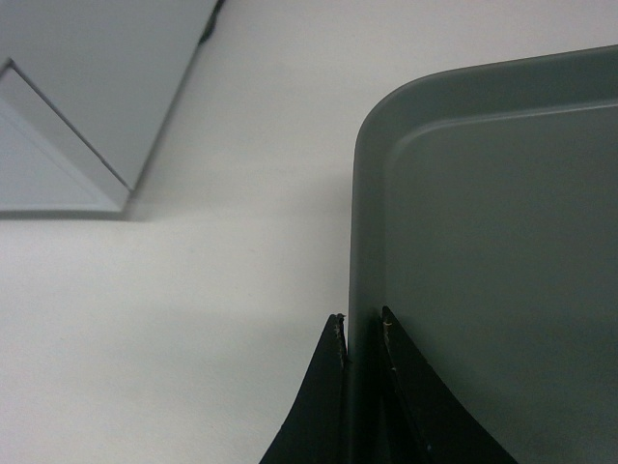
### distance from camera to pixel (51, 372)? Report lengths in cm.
18.9 centimetres

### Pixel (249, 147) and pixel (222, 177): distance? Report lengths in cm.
2.7 centimetres

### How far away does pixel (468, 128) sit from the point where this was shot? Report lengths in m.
0.138 metres

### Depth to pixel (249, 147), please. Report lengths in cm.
24.2 centimetres

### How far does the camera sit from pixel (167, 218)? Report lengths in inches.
8.8 inches

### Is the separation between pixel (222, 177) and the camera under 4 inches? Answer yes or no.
No

